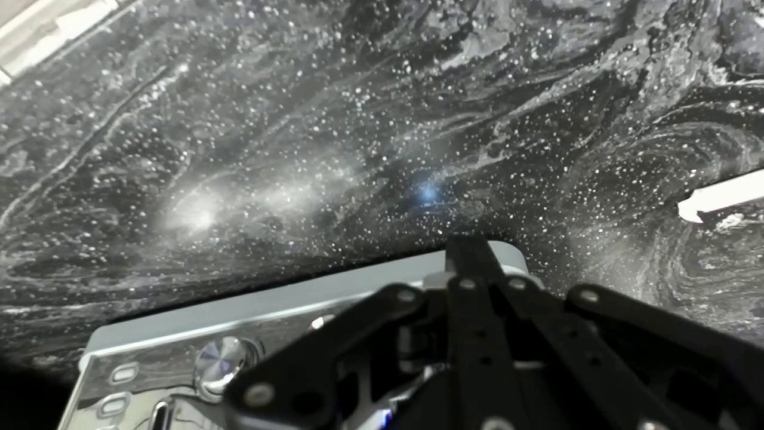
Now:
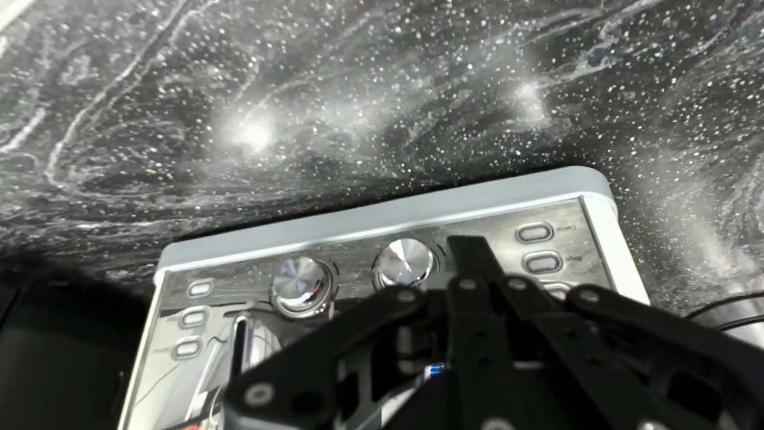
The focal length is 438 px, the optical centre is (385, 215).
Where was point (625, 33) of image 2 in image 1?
[515, 131]
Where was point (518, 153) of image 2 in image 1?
[440, 232]
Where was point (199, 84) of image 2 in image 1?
[132, 175]
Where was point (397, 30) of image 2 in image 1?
[315, 128]
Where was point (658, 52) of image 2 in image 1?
[546, 146]
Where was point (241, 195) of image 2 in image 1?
[176, 276]
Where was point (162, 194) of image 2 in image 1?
[95, 277]
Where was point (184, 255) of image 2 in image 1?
[114, 338]
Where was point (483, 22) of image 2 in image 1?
[391, 123]
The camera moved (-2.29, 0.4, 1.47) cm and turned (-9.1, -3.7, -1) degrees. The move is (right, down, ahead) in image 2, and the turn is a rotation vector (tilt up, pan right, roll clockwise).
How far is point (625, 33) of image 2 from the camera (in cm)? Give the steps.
Same point in image 1: (515, 131)
Lens distortion: small
With the camera's turn undone = (515, 131) rotated by (9.1, 3.7, 1) degrees = (555, 56)
Shift in x = 555 - 625 = -70 px
Pixels from centre = 555 - 385 = 170 px
Depth = (focal length × move right - pixels from centre × move ahead) / shift = (438 × (-2.29) - 170 × 1.47) / (-70) = (-1003.02 - 249.9) / (-70) = -1252.92 / (-70) = 17.9 cm
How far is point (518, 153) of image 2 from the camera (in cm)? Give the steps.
Same point in image 1: (440, 232)
Lens distortion: small
With the camera's turn undone = (440, 232) rotated by (9.1, 3.7, 1) degrees = (470, 163)
Shift in x = 470 - 518 = -48 px
Pixels from centre = 470 - 385 = 85 px
Depth = (focal length × move right - pixels from centre × move ahead) / shift = (438 × (-2.29) - 85 × 1.47) / (-48) = (-1003.02 - 124.95) / (-48) = -1127.97 / (-48) = 23.5 cm
